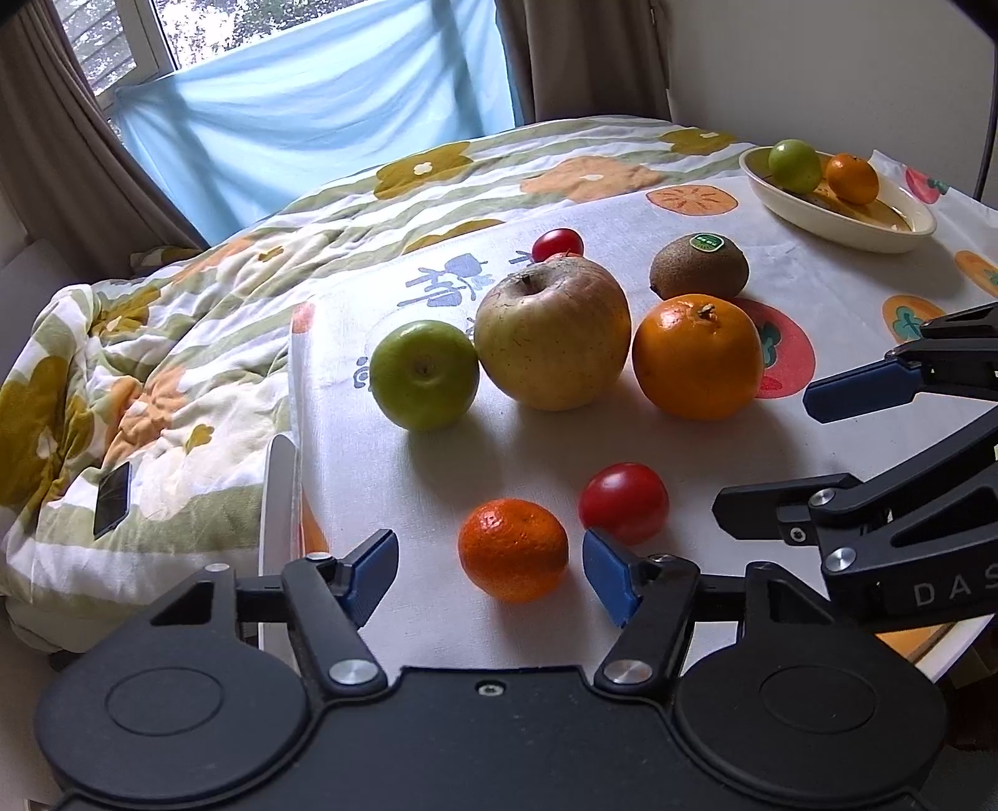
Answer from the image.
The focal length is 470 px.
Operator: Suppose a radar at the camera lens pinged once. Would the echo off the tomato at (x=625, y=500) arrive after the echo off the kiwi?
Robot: no
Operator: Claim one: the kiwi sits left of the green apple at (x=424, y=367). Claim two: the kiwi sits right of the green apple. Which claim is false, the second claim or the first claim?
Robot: the first claim
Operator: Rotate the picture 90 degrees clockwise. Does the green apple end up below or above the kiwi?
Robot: above
